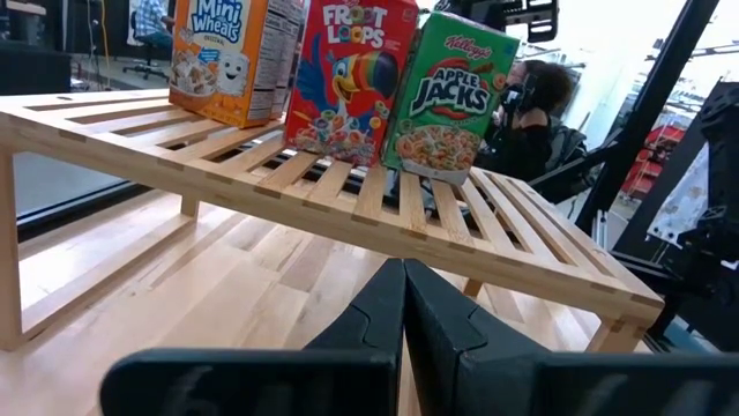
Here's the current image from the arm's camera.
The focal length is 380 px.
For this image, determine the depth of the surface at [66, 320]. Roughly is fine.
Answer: Around 0.29 m
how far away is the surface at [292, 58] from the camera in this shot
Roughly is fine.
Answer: Around 0.32 m
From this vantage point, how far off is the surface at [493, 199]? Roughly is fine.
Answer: Around 0.31 m
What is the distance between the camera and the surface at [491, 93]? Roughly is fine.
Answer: Around 0.29 m
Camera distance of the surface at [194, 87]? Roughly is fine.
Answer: Around 0.29 m
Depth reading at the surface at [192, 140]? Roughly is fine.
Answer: Around 0.25 m
